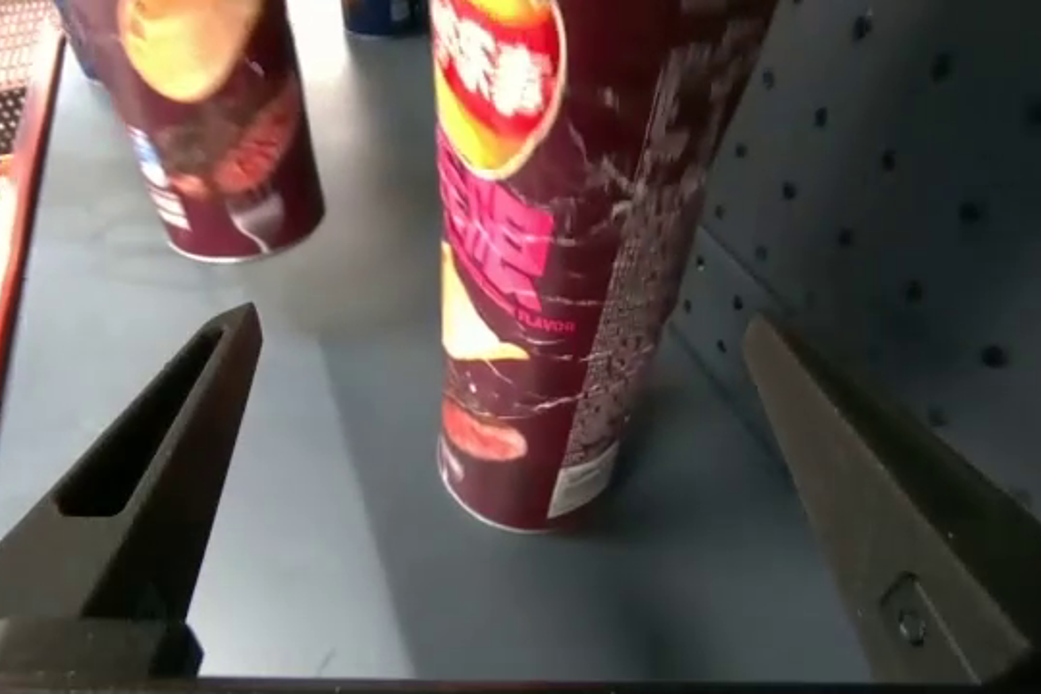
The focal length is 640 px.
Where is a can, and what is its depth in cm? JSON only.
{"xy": [191, 56], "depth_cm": 18.8}
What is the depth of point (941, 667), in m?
0.073
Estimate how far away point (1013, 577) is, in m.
0.068
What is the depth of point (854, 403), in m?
0.094
